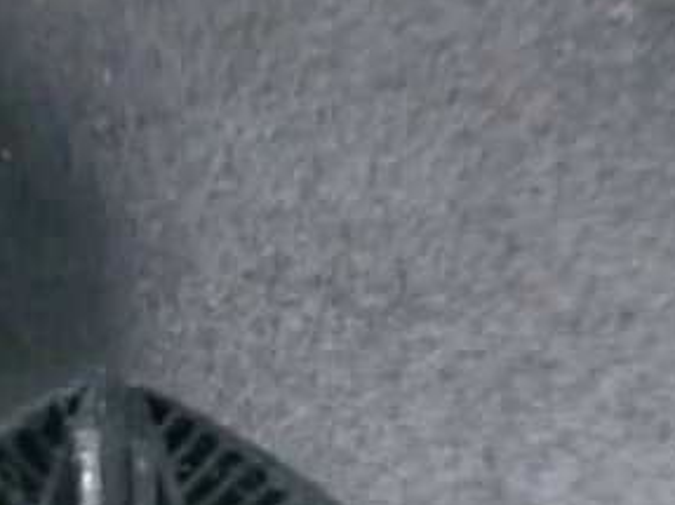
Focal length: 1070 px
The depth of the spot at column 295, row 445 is 15.4 cm.
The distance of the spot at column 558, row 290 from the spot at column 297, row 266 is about 3.8 cm.
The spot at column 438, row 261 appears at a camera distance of 15.8 cm.
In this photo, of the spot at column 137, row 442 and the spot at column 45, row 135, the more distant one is the spot at column 45, row 135.
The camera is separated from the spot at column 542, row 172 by 16.0 cm.
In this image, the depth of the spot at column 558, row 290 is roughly 16.1 cm.
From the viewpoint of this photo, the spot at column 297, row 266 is 15.4 cm away.
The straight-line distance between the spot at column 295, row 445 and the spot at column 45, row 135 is 5.7 cm.
